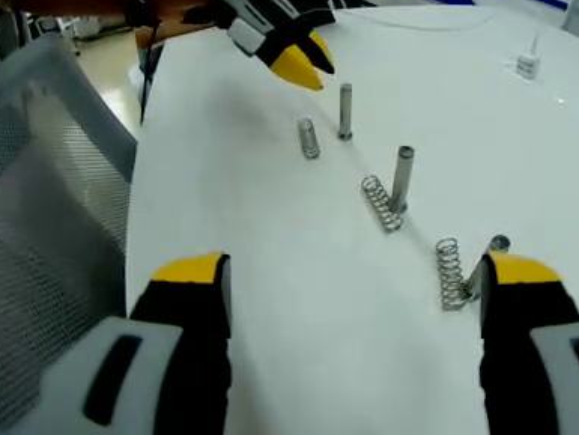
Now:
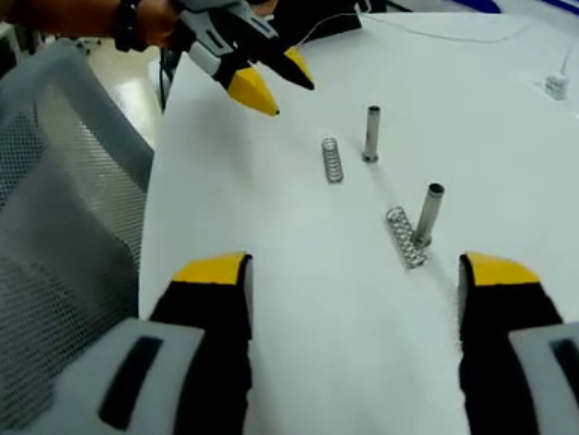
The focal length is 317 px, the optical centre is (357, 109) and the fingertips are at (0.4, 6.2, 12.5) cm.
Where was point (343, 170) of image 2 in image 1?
[320, 147]
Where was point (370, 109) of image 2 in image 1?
[342, 89]
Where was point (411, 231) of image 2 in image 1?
[386, 197]
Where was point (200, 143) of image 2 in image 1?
[182, 129]
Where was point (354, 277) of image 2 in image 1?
[332, 245]
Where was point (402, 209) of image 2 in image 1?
[376, 177]
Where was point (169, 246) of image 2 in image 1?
[153, 228]
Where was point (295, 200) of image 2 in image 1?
[274, 178]
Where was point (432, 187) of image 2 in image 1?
[402, 149]
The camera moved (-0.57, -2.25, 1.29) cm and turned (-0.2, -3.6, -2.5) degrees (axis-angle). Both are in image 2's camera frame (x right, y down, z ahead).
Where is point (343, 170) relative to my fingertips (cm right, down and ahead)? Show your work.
In image 1: (320, 147)
Lens distortion: small
Without the rotation = (320, 147) rotated by (0.2, 3.6, 2.5) degrees = (338, 144)
Parallax in y = 144 - 170 = -26 px
Pixels from centre = 144 - 109 = 35 px
Depth = (focal length × move down - pixels from centre × move ahead) / parallax = (317 × (-2.25) - 35 × 1.29) / (-26) = (-713.25 - 45.15) / (-26) = -758.4 / (-26) = 29.2 cm
Right of the camera = (x - centre x) × depth / focal length = (343 - 357) × 29.2 / 317 = -1.3 cm
Down from the camera = (y - centre y) × depth / focal length = (170 - 109) × 29.2 / 317 = 5.6 cm
Offset = (right, down, depth) - fingertips = (-1.3, 5.6, 29.2) - (0.4, 6.2, 12.5) = (-1.7, -0.6, 16.7) cm
Between the fingers? no
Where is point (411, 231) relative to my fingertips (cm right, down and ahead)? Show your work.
In image 1: (386, 197)
Lens distortion: too large to triangulate
Estimated depth ≈ 22.9 cm
Right of the camera ≈ 4.1 cm
Down from the camera ≈ 9.4 cm
Offset = (right, down, depth) - fingertips = (4.1, 9.4, 22.9) - (0.4, 6.2, 12.5) = (3.7, 3.2, 10.4) cm
Between the fingers? no
